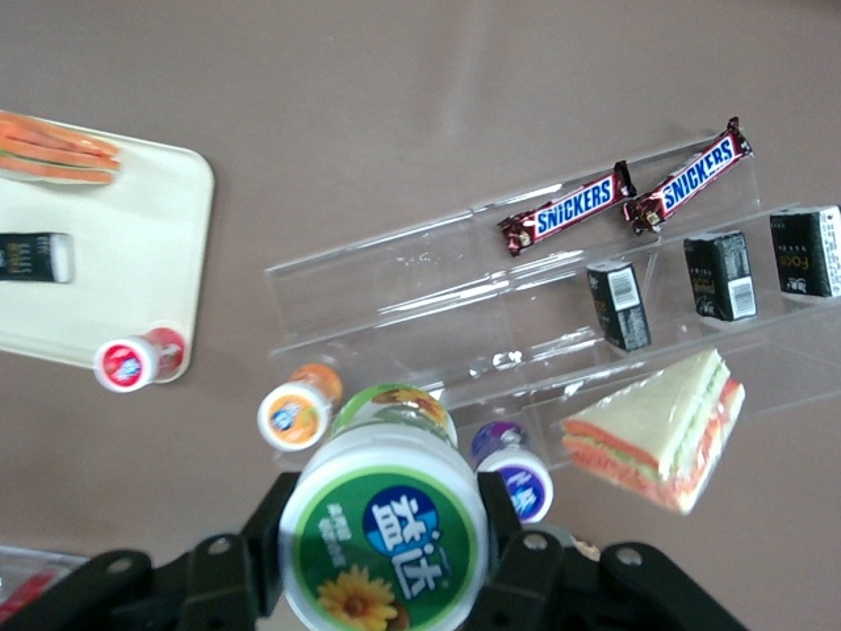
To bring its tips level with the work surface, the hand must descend four hundred twenty-one millimetres.
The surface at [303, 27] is zero millimetres above the work surface.
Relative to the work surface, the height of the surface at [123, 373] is eighty-four millimetres.
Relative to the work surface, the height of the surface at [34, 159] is eighty millimetres.
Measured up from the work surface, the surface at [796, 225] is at one hundred nineteen millimetres.
